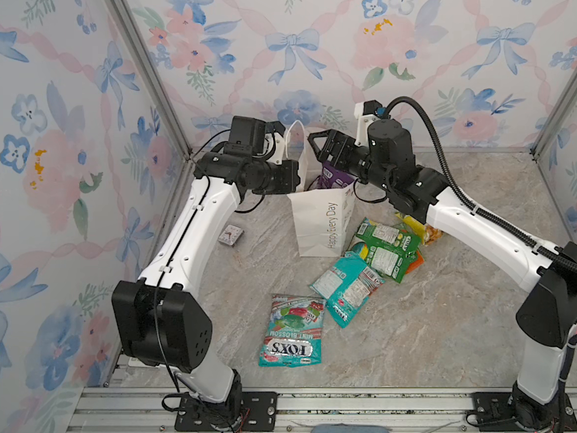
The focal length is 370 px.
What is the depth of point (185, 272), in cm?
45.7
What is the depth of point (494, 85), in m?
1.10
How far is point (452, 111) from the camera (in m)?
1.16
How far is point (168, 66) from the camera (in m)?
1.03
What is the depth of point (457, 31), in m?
0.96
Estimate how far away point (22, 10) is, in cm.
62.5
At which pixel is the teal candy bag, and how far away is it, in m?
(350, 284), 0.897 m
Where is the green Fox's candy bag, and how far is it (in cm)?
(390, 249), 94.6 cm
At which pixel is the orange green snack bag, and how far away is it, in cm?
(420, 261), 95.1 cm
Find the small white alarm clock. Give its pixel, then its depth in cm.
(232, 234), 99.8 cm
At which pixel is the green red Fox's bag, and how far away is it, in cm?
(294, 336), 83.1 cm
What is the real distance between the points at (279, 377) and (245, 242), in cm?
36.1
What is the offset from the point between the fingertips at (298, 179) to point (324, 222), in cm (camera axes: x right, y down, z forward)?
5.7, 9.7, 1.8
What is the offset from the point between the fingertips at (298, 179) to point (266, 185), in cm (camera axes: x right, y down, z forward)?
-4.6, 1.3, -13.6
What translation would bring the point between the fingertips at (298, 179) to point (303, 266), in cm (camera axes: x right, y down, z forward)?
-0.4, 22.3, 13.6
